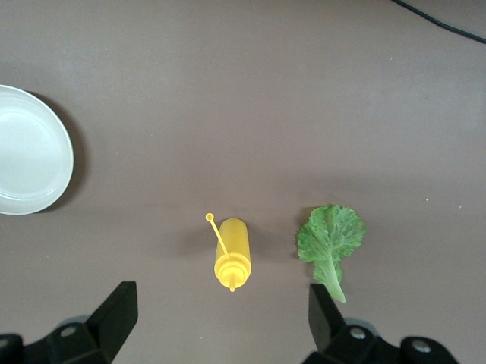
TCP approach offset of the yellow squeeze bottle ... 194 millimeters
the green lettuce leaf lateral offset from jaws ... right 164 millimeters
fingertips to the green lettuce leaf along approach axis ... 332 millimeters
